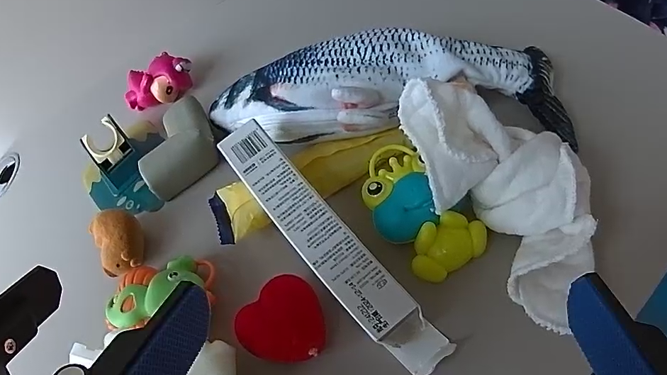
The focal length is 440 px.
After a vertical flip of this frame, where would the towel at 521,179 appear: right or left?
Right
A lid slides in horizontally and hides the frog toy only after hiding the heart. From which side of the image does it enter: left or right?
Left
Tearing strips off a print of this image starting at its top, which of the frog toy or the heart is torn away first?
The frog toy
